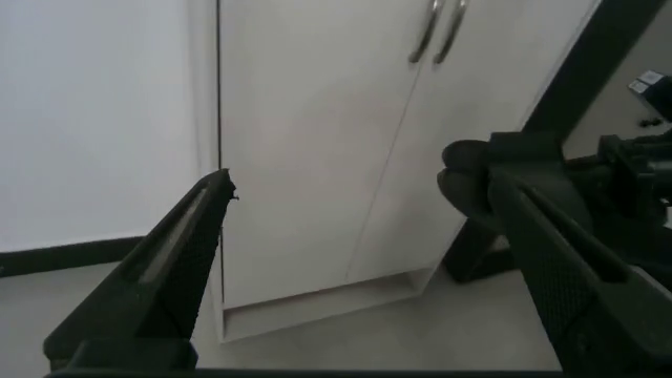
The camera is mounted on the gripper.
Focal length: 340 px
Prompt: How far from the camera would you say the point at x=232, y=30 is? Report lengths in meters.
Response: 0.347

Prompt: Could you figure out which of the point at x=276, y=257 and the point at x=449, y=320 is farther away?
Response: point at x=449, y=320

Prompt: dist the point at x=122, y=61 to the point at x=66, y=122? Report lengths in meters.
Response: 0.157

